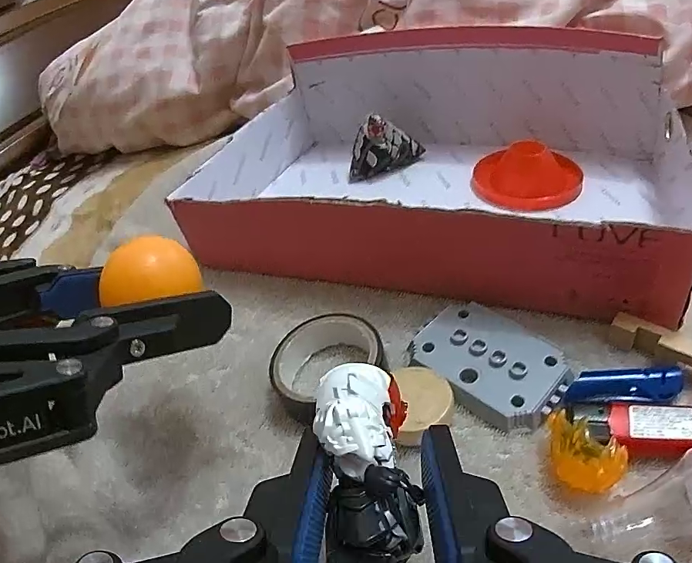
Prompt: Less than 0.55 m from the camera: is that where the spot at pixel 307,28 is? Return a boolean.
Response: true

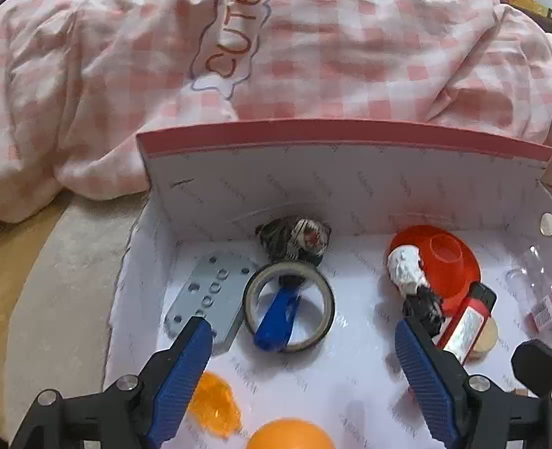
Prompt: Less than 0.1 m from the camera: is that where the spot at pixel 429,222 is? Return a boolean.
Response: false

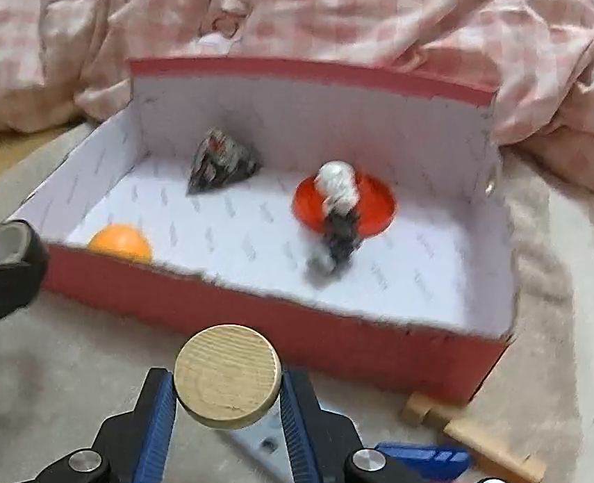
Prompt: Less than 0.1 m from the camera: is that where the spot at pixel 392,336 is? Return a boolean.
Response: false

